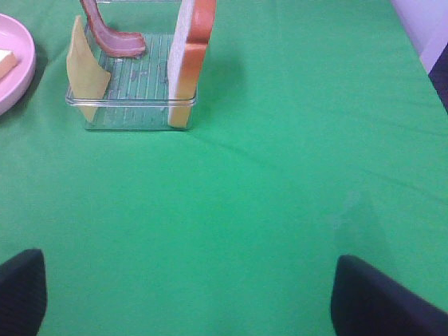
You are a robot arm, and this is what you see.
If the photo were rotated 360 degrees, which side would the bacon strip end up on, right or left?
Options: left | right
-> left
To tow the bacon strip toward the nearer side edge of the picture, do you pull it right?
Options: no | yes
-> no
